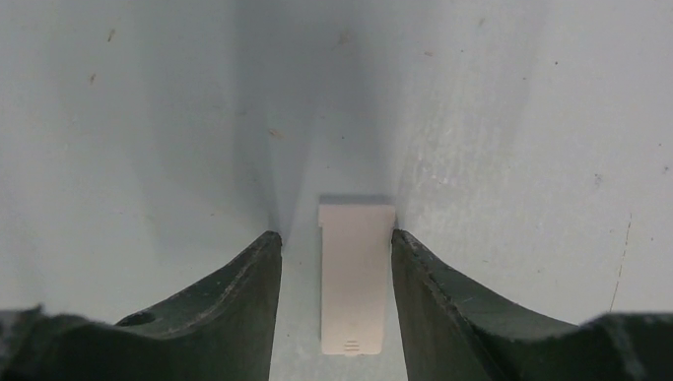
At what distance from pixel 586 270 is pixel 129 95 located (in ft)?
0.57

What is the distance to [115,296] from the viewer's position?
0.16 metres

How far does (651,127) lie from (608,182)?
23 mm

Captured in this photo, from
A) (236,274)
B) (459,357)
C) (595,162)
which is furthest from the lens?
(595,162)

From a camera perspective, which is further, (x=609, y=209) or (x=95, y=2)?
(x=609, y=209)

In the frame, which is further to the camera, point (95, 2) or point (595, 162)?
point (595, 162)

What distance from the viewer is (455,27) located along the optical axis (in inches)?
5.16

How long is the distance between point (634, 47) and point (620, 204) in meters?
0.06

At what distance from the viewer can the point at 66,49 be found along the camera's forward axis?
0.423ft

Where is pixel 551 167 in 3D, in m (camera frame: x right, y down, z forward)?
(0.075, -0.008, 0.147)

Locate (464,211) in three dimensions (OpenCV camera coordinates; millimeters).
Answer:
(46, 7, 151)

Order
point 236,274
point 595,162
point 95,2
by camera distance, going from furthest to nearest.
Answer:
point 595,162
point 95,2
point 236,274

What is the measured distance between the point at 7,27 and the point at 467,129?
5.77 inches

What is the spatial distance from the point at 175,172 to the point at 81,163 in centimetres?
3.1

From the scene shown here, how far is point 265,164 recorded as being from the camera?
0.14 meters

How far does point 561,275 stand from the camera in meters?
0.16

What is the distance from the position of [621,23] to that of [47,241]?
0.21 m

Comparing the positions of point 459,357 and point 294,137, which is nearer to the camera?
point 459,357

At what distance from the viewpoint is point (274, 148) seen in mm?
141

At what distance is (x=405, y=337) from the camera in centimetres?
12.5

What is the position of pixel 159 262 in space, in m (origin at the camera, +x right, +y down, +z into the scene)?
(-0.064, 0.026, 0.153)

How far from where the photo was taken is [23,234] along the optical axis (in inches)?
5.82

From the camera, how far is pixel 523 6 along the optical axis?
5.11 inches
